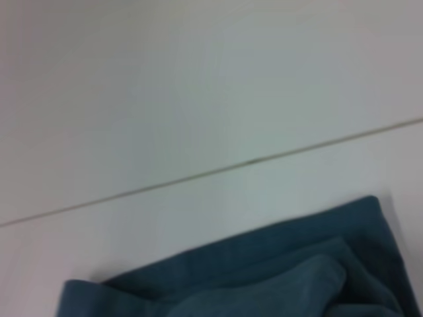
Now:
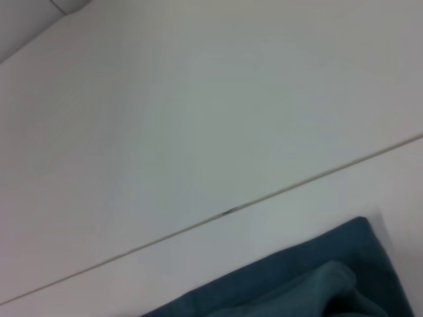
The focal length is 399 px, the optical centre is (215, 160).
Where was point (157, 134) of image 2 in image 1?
[181, 73]
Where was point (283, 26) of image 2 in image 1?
out of view
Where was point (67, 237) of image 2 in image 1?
[74, 166]
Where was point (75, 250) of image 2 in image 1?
[82, 180]
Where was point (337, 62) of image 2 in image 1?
[390, 20]
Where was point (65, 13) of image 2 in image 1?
out of view
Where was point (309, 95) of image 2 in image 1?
[356, 51]
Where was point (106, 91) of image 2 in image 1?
[127, 21]
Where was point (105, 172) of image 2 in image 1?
[120, 106]
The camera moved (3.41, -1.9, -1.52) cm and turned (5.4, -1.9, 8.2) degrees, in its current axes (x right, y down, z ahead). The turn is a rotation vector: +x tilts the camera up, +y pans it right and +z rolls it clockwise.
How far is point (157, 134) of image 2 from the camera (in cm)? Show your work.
Match in image 1: (181, 73)
Lens distortion: small
With the camera's turn undone = (181, 73) rotated by (-5.4, 1.9, -8.2) degrees = (185, 116)
Disparity in x = 185 - 157 = 28 px
Pixels from centre = 185 - 215 = -30 px
Depth = (focal length * move right - pixels from centre * move ahead) / disparity = (399 * 3.41 - (-30) * (-1.52)) / 28 = (1360.59 - 45.6) / 28 = 1314.99 / 28 = 47.0 cm
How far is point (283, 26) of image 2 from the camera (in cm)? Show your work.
Match in image 1: out of view, so can't triangulate
Depth ~ 43.6 cm
